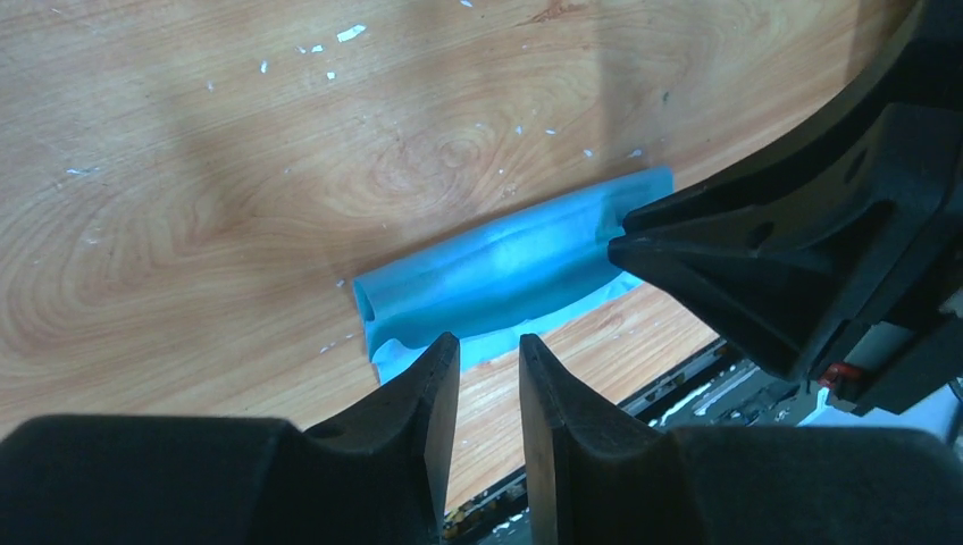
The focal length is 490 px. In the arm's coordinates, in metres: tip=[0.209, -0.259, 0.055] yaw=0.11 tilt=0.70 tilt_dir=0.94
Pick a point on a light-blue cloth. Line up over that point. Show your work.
Light-blue cloth: pixel (519, 275)
Going straight down, the gripper lands at: (439, 294)
Gap right in the image ≈ 0.034 m
Gap up in the image ≈ 0.000 m
Image right, in the arm's axes = (cos(yaw), sin(yaw)) = (cos(0.11), sin(0.11)) = (0.994, 0.110)
Image up, in the arm's axes = (-sin(yaw), cos(yaw)) = (-0.110, 0.994)
Move = gap right × image right + gap up × image up = 0.034 × (0.994, 0.110) + 0.000 × (-0.110, 0.994) = (0.034, 0.004) m
Goal = tip + move = (0.209, -0.259) + (0.034, 0.004) = (0.243, -0.255) m
Distance to move = √(0.034² + 0.004²) = 0.034 m
Lined up to begin with (within 0.02 m)? 0.034 ≥ 0.02, so no
